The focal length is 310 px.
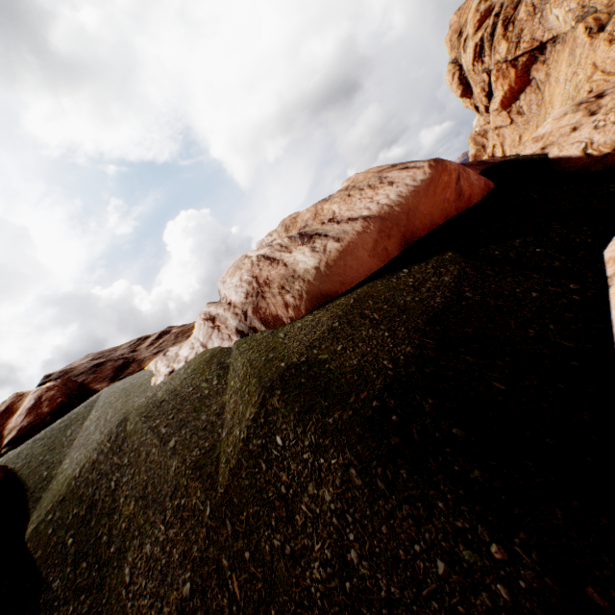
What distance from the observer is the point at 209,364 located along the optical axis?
16.2 feet

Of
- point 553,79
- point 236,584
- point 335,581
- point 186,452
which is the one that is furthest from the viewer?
point 553,79

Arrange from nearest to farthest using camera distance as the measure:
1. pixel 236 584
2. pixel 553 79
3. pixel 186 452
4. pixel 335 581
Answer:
1. pixel 335 581
2. pixel 236 584
3. pixel 186 452
4. pixel 553 79

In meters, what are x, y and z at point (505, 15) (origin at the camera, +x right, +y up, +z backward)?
(18.99, 27.90, -29.42)

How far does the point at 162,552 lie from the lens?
3021 millimetres

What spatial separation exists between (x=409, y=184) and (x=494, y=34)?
3894cm

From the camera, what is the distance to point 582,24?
24.6 metres

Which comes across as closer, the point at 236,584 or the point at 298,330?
the point at 236,584

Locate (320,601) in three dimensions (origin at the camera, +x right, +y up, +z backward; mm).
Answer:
(95, -2156, -2258)

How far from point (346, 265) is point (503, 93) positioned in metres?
39.2

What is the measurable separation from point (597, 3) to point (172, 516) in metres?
41.1

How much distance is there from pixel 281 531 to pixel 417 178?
5.66m

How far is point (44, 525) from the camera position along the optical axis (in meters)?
3.94

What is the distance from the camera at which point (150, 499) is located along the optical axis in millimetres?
3480

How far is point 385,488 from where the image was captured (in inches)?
97.7

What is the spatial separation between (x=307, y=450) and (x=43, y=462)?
505 centimetres

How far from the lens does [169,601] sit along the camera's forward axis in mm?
2715

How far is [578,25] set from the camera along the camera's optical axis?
25.0m

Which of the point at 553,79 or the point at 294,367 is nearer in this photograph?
the point at 294,367

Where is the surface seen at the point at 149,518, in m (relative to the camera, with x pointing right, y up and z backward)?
(-1.71, -2.29, -3.34)

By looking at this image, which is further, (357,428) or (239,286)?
(239,286)

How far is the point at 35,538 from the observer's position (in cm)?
386

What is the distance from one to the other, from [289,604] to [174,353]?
16.2ft
